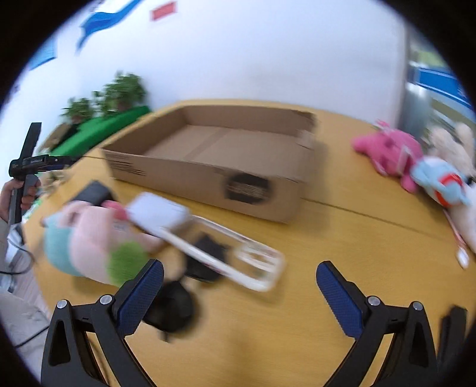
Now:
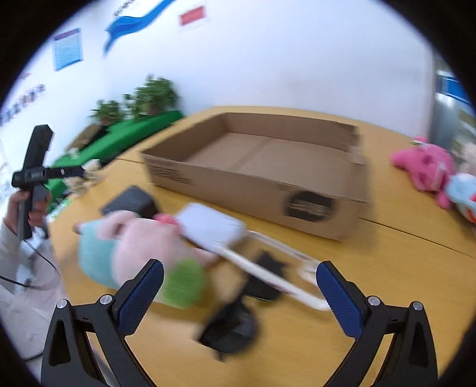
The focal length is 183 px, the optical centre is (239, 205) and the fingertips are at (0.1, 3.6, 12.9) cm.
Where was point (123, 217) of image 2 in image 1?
[78, 206]
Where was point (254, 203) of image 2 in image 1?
[197, 188]
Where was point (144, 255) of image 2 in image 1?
[94, 239]
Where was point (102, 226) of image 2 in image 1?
[61, 216]
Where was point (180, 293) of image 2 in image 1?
[124, 273]
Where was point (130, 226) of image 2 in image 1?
[83, 214]
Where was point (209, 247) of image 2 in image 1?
[154, 232]
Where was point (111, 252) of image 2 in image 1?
[68, 239]
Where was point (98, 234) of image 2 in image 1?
[58, 224]
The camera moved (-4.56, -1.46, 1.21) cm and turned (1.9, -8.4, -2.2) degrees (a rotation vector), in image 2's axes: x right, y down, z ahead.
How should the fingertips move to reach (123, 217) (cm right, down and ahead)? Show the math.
In image 1: (78, 206)
Lens distortion: too large to triangulate
Depth ≈ 18.8 cm
Right of the camera ≈ -13.8 cm
Down from the camera ≈ 1.4 cm
From the fingertips = (right, down, depth) - fingertips = (-13.8, 1.4, 18.8) - (0.1, 3.6, 12.9) = (-13.9, -2.2, 5.9) cm
Would closing now pinch that exact spot? no
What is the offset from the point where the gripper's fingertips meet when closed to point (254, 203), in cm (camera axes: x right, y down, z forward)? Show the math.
In image 1: (197, 188)
Lens distortion: small
With the camera's turn undone = (197, 188) rotated by (-1.9, 8.4, 2.2) degrees = (225, 193)
Parallax in x = 225 - 254 = -29 px
Pixels from centre = 225 - 239 = -14 px
Depth = (focal length × move right - pixels from centre × move ahead) / parallax = (183 × (-4.56) - (-14) × 1.21) / (-29) = (-834.48 - (-16.94)) / (-29) = -817.54 / (-29) = 28.2 cm
Right of the camera = (x - centre x) × depth / focal length = (254 - 239) × 28.2 / 183 = 2.3 cm
Down from the camera = (y - centre y) × depth / focal length = (203 - 205) × 28.2 / 183 = -0.3 cm
From the fingertips = (right, down, depth) - fingertips = (2.3, -0.3, 28.2) - (0.1, 3.6, 12.9) = (2.2, -3.9, 15.3) cm
Would closing now pinch that exact spot? no
